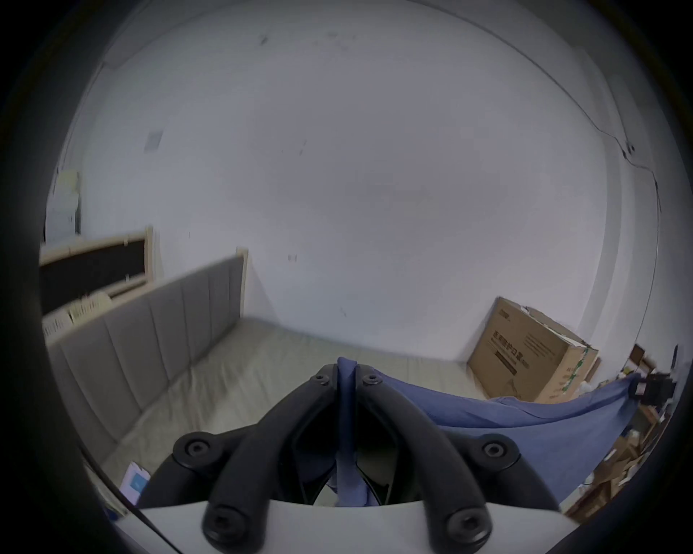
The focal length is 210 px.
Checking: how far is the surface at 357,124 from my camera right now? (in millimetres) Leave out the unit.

859

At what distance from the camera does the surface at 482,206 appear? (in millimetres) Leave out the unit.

927

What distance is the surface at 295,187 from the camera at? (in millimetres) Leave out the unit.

969

